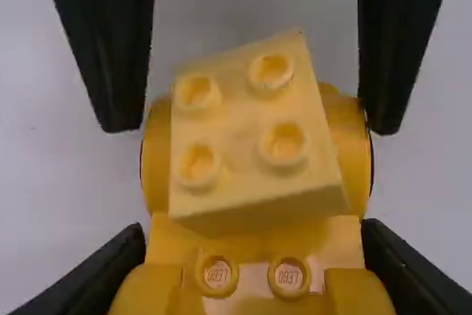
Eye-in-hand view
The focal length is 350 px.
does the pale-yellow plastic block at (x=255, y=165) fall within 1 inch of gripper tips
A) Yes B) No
B
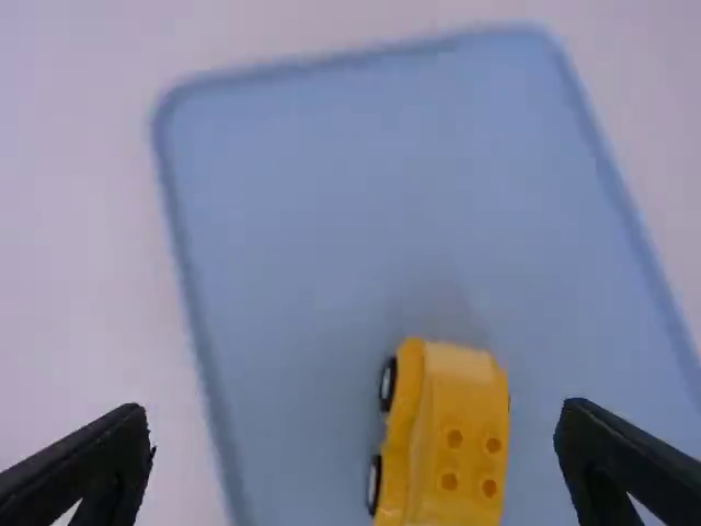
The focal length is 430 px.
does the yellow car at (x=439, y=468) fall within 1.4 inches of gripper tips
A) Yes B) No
B
